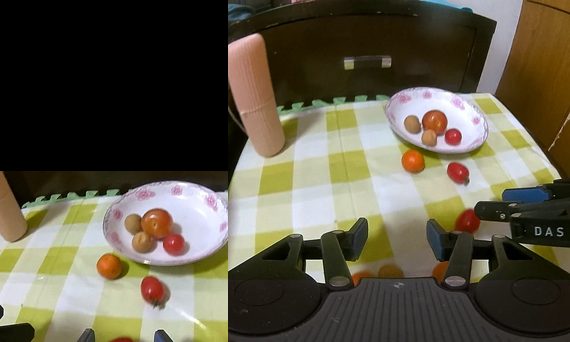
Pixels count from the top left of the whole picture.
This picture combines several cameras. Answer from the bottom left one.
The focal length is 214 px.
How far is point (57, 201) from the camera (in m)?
0.424
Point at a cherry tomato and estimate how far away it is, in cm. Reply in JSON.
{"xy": [152, 289], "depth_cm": 22.8}
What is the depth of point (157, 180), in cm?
36.4
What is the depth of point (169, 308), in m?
0.235
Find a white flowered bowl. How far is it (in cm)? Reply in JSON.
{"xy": [208, 223], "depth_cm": 28.4}
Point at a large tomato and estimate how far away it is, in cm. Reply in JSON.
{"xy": [156, 222], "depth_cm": 26.2}
